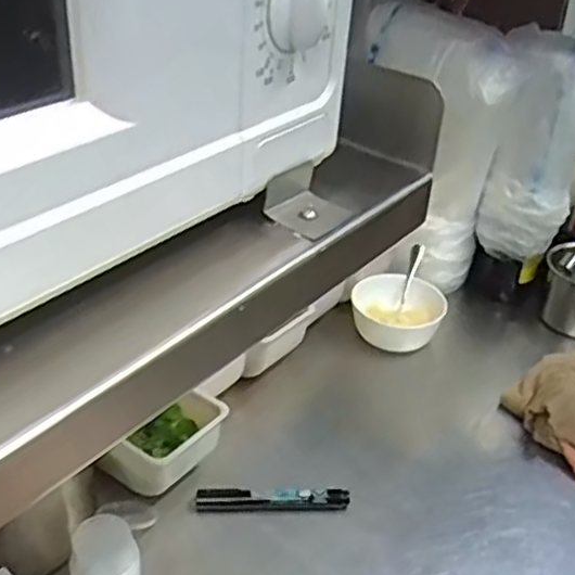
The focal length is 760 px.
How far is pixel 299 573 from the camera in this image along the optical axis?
0.606 meters

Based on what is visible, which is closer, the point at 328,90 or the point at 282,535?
the point at 328,90

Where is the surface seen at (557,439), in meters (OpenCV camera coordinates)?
(0.261, 0.147, 0.720)

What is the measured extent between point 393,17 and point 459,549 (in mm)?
601

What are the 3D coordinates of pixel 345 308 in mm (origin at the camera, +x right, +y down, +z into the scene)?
(67, 25, 874)

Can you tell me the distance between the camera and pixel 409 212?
0.444 meters

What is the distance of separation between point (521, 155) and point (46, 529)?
63.6 centimetres

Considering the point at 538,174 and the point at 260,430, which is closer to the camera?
the point at 260,430

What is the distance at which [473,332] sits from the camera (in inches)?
38.45

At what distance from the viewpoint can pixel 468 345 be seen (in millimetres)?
970

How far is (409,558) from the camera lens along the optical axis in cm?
62.7

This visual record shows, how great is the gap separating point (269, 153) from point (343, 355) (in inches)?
21.17

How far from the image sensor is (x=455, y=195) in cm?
90.0

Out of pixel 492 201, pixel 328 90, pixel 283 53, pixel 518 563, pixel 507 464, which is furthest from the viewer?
pixel 492 201

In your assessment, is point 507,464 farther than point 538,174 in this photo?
No

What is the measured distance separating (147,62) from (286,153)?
0.086 m

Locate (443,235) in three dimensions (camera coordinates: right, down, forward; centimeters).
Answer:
(19.0, -6.3, 92.5)

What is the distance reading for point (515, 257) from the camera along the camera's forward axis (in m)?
0.932

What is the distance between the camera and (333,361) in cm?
87.5

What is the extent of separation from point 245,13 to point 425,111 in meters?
0.149

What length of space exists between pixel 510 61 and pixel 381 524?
1.666 ft

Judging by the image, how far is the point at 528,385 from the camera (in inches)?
30.85

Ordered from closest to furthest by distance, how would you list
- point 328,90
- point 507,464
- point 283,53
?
point 283,53
point 328,90
point 507,464
